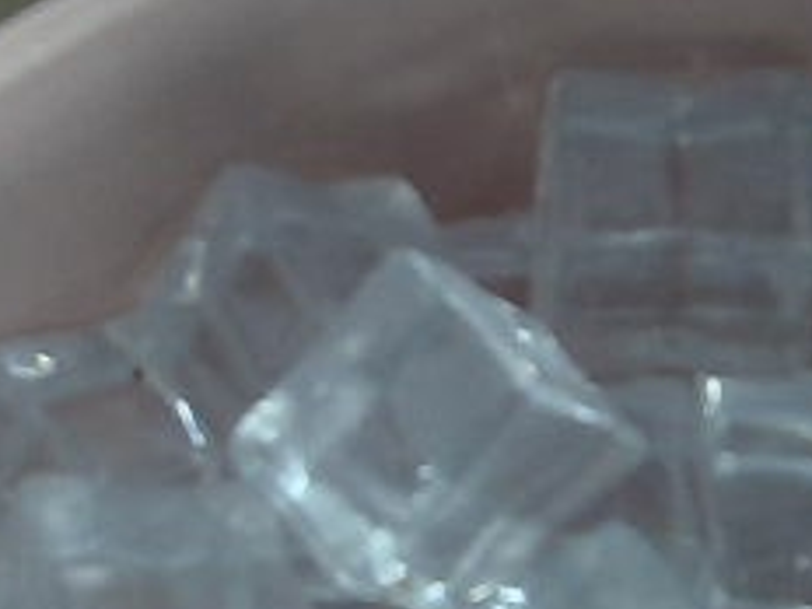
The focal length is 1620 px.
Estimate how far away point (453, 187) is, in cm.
15.0
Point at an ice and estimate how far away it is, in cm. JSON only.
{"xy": [435, 435], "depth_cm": 13.6}
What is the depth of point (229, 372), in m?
0.143
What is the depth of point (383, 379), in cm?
13.6
